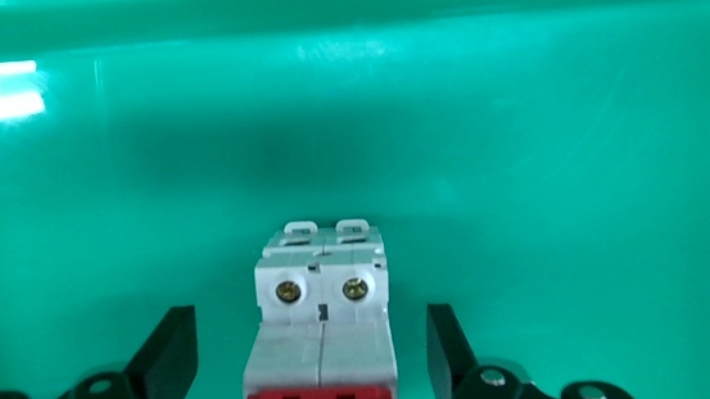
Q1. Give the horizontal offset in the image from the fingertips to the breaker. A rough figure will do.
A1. 4 millimeters to the right.

